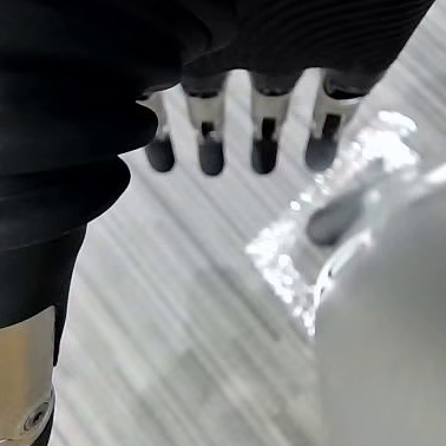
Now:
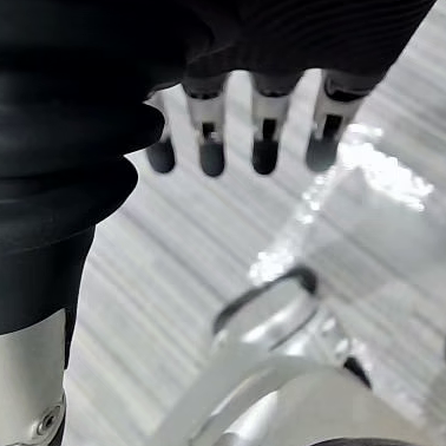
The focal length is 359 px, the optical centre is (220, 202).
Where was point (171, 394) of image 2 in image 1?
[157, 348]
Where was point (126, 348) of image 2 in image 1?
[119, 300]
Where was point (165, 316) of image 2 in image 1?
[160, 276]
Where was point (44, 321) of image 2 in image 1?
on the gripper
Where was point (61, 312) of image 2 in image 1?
on the gripper
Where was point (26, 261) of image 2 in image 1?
on the gripper
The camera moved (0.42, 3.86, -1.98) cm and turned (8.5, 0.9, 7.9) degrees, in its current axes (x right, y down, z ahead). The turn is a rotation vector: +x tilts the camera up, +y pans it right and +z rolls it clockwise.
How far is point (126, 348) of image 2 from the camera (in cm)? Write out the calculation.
Same point in image 1: (119, 300)
Lens distortion: small
Corrected for the turn = (119, 300) rotated by (-8.5, -0.9, -7.9) degrees = (126, 375)
Shift in y = 375 − 348 = 27 px
Pixels from centre = 375 − 202 = 173 px
Depth = (focal length × move down − pixels from centre × move ahead) / shift = (359 × 3.86 − 173 × (-1.98)) / 27 = (1385.74 − (-342.54)) / 27 = 1728.28 / 27 = 64.0 cm
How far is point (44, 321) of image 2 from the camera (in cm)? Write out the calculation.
Same point in image 1: it moves with the camera, so can't triangulate
Depth by eye ≈ 8.7 cm
